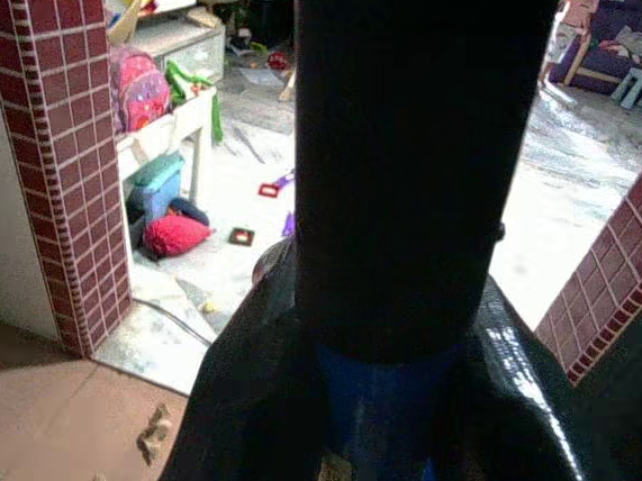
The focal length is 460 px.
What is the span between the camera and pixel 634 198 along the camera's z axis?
2.164 feet

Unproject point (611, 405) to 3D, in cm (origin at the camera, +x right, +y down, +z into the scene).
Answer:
(44.0, 25.0, 69.5)

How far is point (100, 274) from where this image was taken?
94.4cm

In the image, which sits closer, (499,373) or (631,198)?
(499,373)

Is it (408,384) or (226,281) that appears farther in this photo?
(226,281)

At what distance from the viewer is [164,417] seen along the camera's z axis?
92.1 cm

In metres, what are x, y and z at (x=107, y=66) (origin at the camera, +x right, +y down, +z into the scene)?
(-0.364, -0.296, 0.768)

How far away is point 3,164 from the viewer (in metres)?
0.735

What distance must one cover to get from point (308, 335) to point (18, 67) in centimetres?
73.4

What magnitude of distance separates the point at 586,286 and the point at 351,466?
0.774 metres

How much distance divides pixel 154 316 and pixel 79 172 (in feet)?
1.478

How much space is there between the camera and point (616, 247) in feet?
2.199

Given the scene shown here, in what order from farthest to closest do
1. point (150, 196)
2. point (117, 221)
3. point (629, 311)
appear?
point (150, 196) > point (117, 221) > point (629, 311)

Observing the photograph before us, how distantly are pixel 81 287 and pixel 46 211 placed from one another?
0.191 meters

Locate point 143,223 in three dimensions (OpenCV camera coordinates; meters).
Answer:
(-0.495, -0.049, 1.268)

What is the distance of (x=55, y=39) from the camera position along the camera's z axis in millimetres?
641

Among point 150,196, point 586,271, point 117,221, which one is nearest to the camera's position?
point 586,271

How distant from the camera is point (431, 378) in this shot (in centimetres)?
6.2

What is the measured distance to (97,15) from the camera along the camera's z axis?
706 millimetres

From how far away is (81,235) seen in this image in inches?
33.23

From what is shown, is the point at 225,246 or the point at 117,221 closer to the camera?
the point at 117,221

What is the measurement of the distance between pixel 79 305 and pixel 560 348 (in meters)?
0.888

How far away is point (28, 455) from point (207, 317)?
0.441 metres
